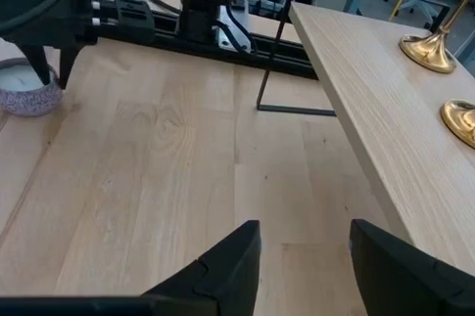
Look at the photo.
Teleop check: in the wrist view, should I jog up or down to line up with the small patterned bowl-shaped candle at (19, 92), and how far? 26 millimeters up
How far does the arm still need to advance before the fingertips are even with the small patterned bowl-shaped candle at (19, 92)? 221 millimeters
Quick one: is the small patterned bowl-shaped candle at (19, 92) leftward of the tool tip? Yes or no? yes
